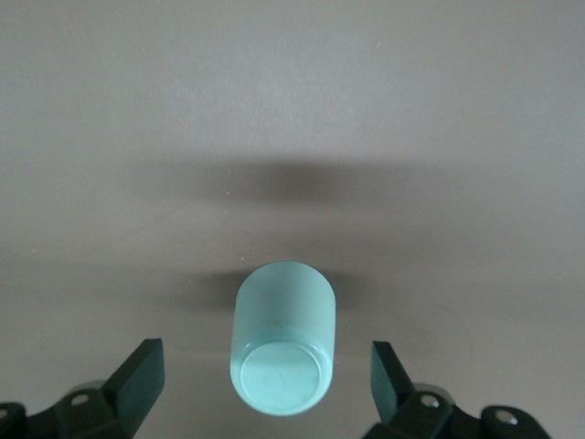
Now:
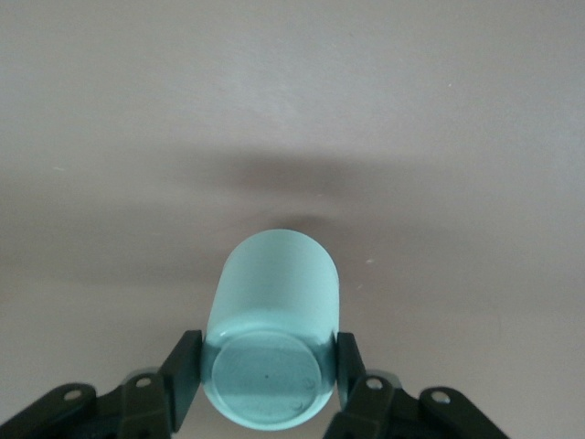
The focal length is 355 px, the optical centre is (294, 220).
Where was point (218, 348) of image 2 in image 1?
moved
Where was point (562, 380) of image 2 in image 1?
[552, 406]
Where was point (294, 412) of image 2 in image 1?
moved
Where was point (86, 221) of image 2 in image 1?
out of view
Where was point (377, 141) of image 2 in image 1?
[294, 123]
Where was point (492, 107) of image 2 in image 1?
[433, 72]
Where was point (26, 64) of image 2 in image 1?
out of view
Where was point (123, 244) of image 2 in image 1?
[2, 264]
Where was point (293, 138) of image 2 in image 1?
[190, 125]
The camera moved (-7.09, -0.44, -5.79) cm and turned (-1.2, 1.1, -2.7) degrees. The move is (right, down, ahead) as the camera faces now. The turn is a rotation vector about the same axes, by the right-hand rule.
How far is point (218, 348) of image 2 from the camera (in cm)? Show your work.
In image 1: it moved, so can't triangulate
Depth ≈ 13.9 cm
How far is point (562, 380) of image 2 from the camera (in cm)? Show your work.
In image 1: (552, 406)
Lens distortion: small
Without the rotation = (552, 406) rotated by (1.2, -1.1, 2.7) degrees = (530, 406)
Parallax in x = 530 - 562 = -32 px
Pixels from centre = 530 - 294 = 236 px
Depth = (focal length · move right - pixels from centre · move ahead) / parallax = (355 · (-7.09) - 236 · (-5.79)) / (-32) = (-2516.95 - (-1366.44)) / (-32) = -1150.51 / (-32) = 36.0 cm
